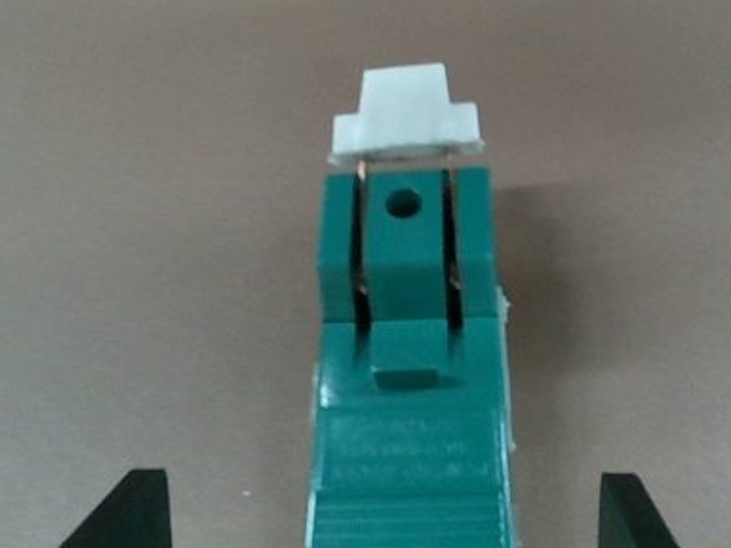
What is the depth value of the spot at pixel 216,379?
Somewhere near 213 mm.
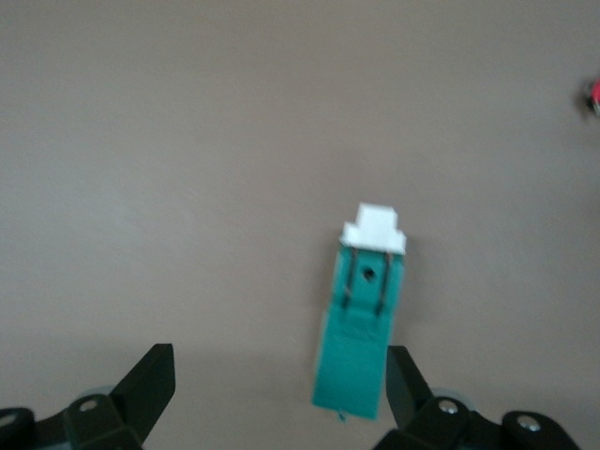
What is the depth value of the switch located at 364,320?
Somewhere near 242 mm.
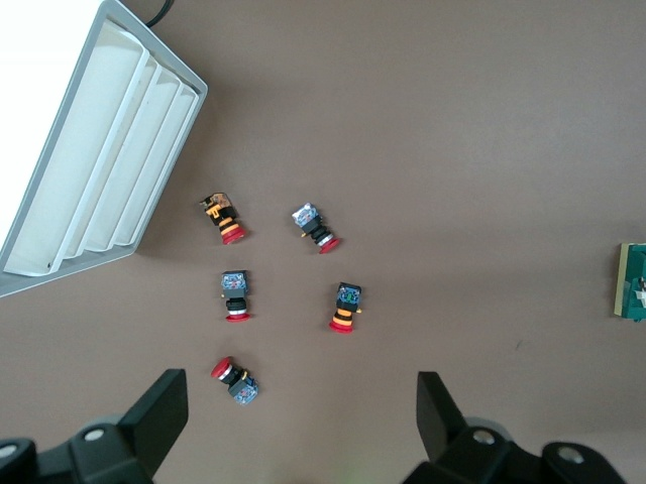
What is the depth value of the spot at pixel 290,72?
Somewhere near 592 mm.
